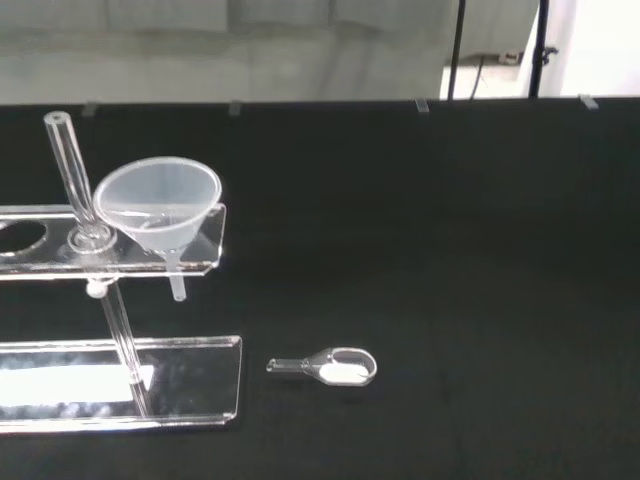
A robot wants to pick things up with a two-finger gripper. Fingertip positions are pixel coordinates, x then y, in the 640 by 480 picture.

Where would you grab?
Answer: [[334, 386], [348, 343]]

